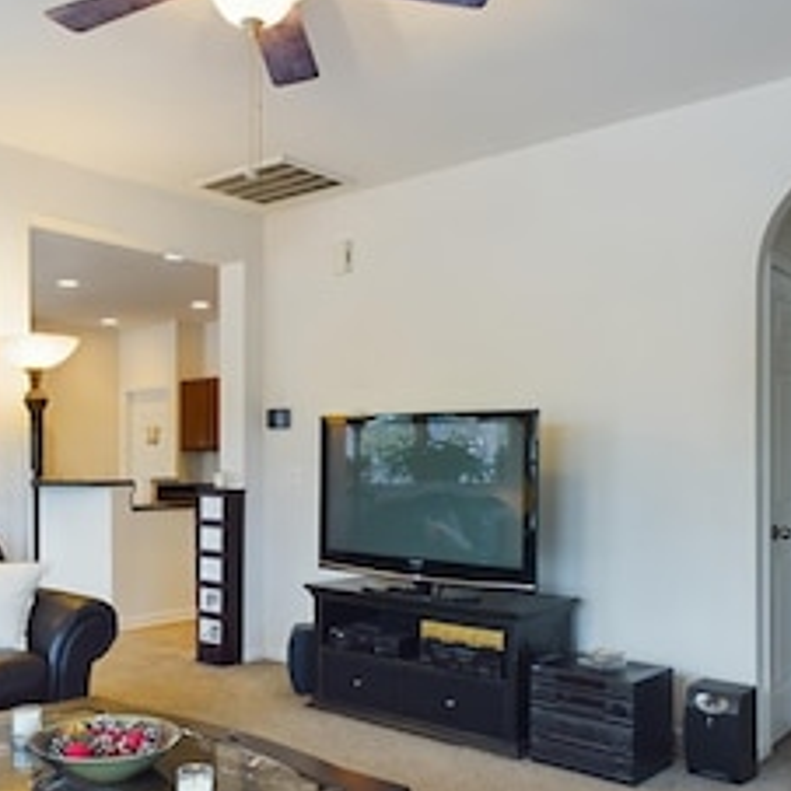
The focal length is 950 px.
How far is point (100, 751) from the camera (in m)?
2.12
